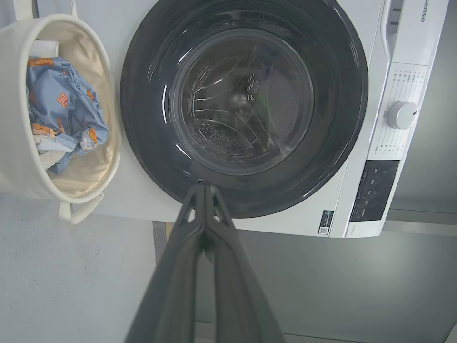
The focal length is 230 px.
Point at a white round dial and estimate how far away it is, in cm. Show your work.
Location: (403, 113)
Opposite edges: (387, 112), (417, 117)
Apparent size = √((417 - 387)² + (117 - 112)²) = 30 px
Physical size ≈ 5.3 cm
Depth = focal length · physical size / apparent size = 230 · 5.3 / 30 = 40.6 cm
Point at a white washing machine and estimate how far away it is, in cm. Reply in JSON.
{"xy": [331, 201], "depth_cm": 51.8}
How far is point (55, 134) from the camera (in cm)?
34.9
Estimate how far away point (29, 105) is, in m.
0.345
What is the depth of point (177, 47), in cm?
47.2
